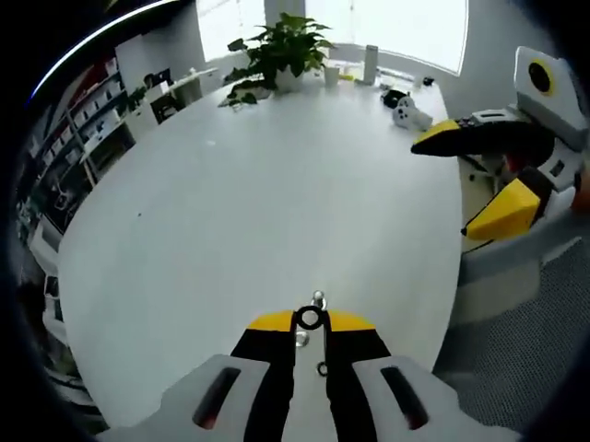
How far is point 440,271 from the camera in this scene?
0.753 feet

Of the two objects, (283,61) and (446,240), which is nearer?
(446,240)

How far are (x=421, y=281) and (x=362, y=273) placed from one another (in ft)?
0.285

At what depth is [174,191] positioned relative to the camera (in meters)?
0.353

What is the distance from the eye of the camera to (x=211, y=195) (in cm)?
33.5

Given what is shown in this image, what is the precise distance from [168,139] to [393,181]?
73.1 centimetres

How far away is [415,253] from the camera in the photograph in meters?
0.250

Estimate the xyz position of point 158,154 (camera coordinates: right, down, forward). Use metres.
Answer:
(-0.490, -0.234, 0.475)

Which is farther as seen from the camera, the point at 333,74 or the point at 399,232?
the point at 333,74

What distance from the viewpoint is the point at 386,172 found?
34.6cm

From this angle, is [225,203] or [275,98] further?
[275,98]

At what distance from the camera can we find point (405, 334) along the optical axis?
19.0cm

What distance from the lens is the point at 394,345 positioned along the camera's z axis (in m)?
0.184

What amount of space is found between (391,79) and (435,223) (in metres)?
1.059

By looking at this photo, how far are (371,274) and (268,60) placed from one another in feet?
2.377

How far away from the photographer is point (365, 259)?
252 millimetres

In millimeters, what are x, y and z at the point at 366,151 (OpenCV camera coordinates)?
(128, -159, 386)
